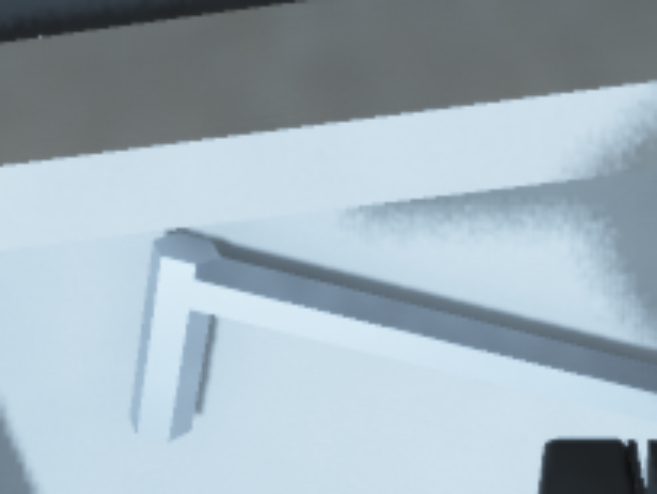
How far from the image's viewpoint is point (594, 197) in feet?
0.452

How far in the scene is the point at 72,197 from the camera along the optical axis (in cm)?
9.6

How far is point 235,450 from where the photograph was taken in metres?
0.163

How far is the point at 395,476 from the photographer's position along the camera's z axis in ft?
0.526

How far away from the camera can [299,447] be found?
16.1cm

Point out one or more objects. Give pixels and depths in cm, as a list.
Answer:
- hex key (357, 322): 14.2 cm
